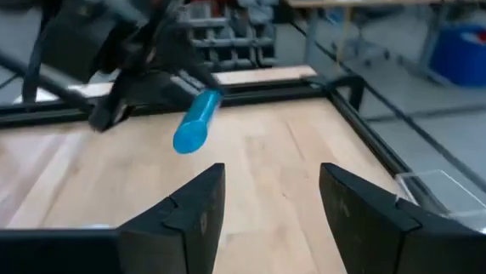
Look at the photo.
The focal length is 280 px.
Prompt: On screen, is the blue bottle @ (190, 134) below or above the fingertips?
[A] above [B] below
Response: A

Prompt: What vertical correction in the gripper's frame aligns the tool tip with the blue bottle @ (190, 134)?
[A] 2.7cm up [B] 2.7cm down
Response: B

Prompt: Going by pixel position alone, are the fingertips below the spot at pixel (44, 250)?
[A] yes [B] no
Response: B

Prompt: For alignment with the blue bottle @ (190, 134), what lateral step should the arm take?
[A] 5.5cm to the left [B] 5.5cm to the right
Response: A

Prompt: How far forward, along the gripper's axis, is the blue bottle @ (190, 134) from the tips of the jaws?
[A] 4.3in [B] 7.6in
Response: A

